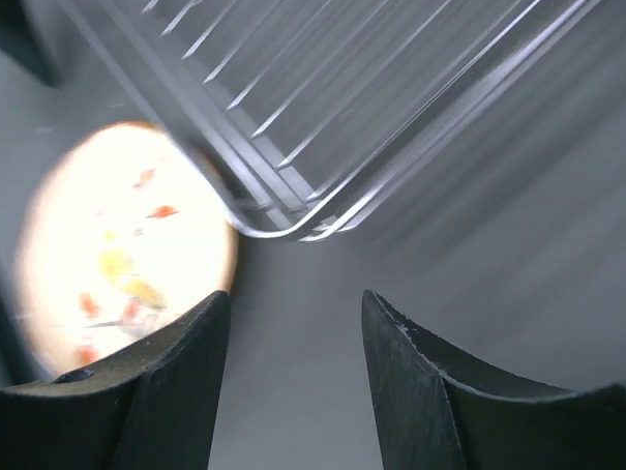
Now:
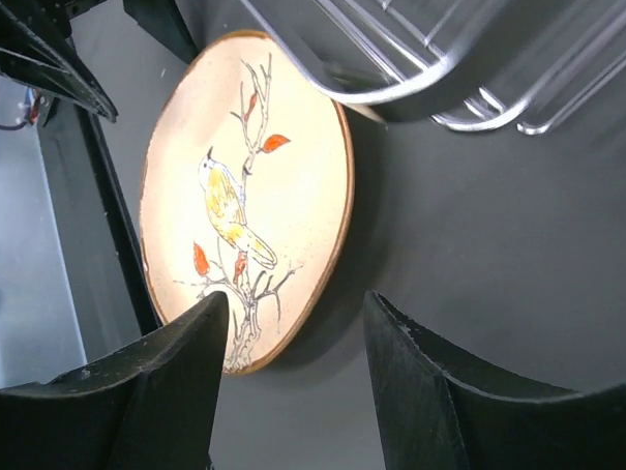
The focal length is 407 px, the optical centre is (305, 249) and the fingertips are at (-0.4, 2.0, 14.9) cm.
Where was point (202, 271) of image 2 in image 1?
[88, 315]
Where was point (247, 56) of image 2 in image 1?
[138, 142]
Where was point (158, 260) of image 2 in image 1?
[37, 306]
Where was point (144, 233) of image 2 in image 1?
[24, 281]
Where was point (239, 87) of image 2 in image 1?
[130, 165]
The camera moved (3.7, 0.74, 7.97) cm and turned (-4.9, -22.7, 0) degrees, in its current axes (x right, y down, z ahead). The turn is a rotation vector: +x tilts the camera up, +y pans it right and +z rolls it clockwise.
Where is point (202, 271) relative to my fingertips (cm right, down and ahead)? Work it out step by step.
In image 1: (88, 315)
Lens distortion: small
Corrected for the turn = (88, 315) rotated by (4.9, 22.7, 0) degrees = (268, 274)
Parallax in x = 268 − 202 = 66 px
Pixels from centre = 268 − 305 = -37 px
Depth = (focal length × move right − pixels from centre × move ahead) ÷ parallax = (407 × 3.7 − (-37) × 7.97) ÷ 66 = (1505.9 − (-294.89)) ÷ 66 = 1800.79 ÷ 66 = 27.3 cm
Right of the camera = (x − centre x) × depth ÷ focal length = (202 − 305) × 27.3 ÷ 407 = -6.9 cm
Down from the camera = (y − centre y) × depth ÷ focal length = (271 − 249) × 27.3 ÷ 407 = 1.5 cm
From the fingertips = (right, down, depth) − fingertips = (-6.9, 1.5, 27.3) − (-0.4, 2.0, 14.9) = (-6.5, -0.5, 12.4) cm
Between the fingers? no
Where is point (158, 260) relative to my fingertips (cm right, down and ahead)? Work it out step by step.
In image 1: (37, 306)
Lens distortion: small
Corrected for the turn = (37, 306) rotated by (4.9, 22.7, 0) degrees = (229, 265)
Parallax in x = 229 − 158 = 71 px
Pixels from centre = 229 − 305 = -76 px
Depth = (focal length × move right − pixels from centre × move ahead) ÷ parallax = (407 × 3.7 − (-76) × 7.97) ÷ 71 = (1505.9 − (-605.72)) ÷ 71 = 2111.62 ÷ 71 = 29.7 cm
Right of the camera = (x − centre x) × depth ÷ focal length = (158 − 305) × 29.7 ÷ 407 = -10.7 cm
Down from the camera = (y − centre y) × depth ÷ focal length = (260 − 249) × 29.7 ÷ 407 = 0.8 cm
From the fingertips = (right, down, depth) − fingertips = (-10.7, 0.8, 29.7) − (-0.4, 2.0, 14.9) = (-10.3, -1.2, 14.8) cm
Between the fingers? no
